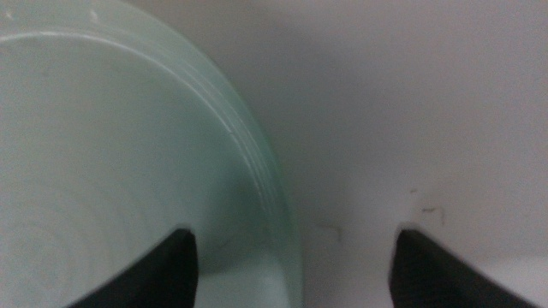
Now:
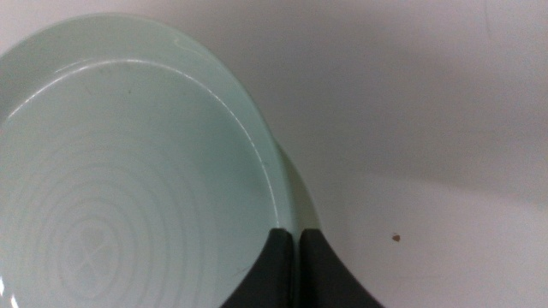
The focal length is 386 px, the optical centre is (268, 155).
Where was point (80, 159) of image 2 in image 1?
out of view
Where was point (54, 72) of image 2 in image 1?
out of view
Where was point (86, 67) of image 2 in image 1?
out of view
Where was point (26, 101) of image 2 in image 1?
out of view
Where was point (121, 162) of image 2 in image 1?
out of view
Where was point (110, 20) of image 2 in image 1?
out of view
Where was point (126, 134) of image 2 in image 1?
out of view
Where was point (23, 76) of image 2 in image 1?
out of view
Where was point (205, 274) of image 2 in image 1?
out of view
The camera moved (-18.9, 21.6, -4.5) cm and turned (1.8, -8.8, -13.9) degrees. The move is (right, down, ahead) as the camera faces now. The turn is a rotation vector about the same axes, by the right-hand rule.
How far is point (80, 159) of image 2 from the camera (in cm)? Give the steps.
Same point in image 1: out of view, so can't triangulate
Depth by eye ≈ 19.6 cm
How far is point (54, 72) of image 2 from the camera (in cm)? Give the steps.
Same point in image 1: out of view, so can't triangulate
Depth by eye ≈ 20.9 cm
